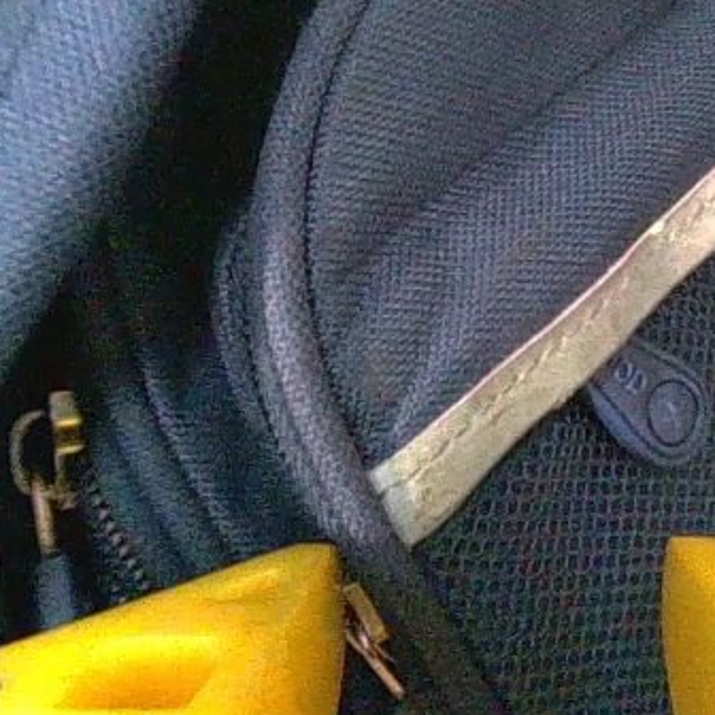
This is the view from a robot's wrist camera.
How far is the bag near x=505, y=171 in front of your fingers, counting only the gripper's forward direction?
Roughly 2.5 cm.
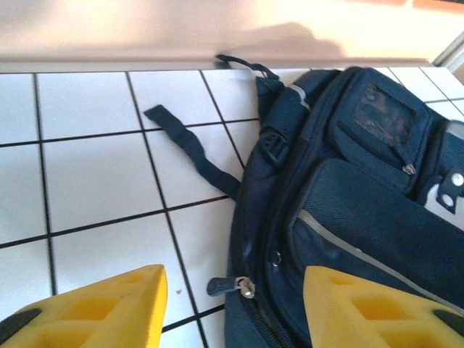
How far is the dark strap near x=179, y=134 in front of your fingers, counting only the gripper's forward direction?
Roughly 24.6 cm.
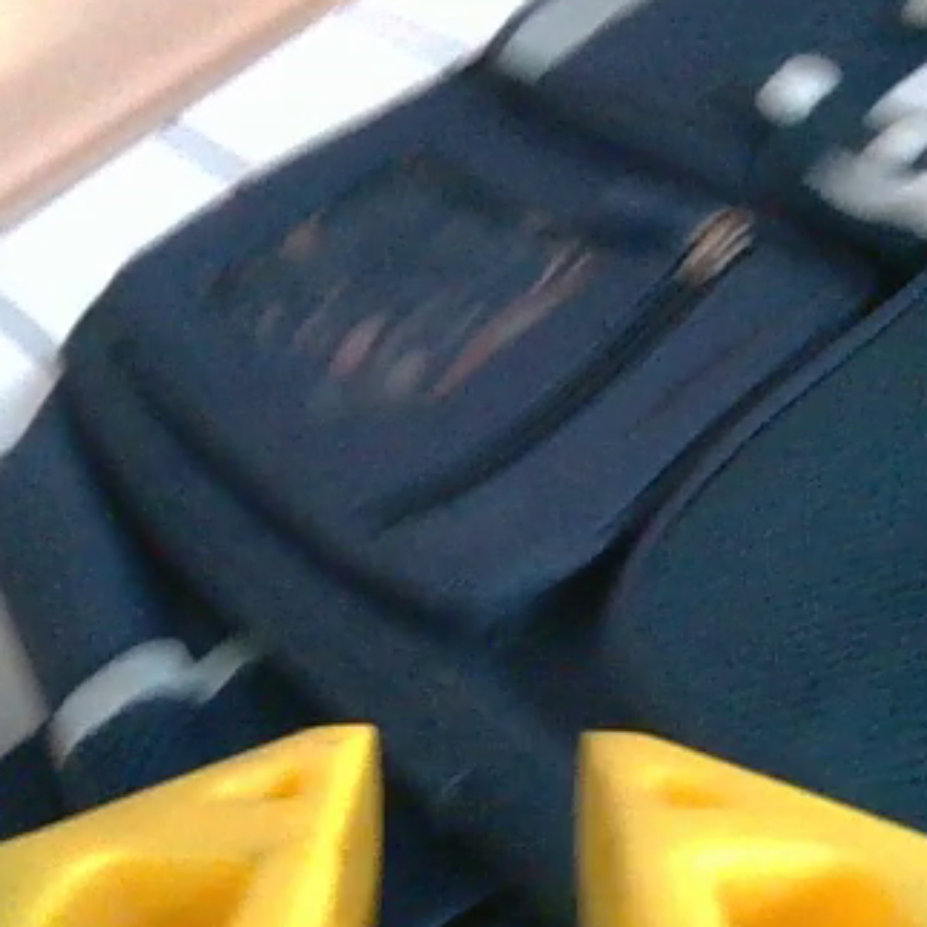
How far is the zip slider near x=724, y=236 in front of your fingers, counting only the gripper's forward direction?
Roughly 17.5 cm.
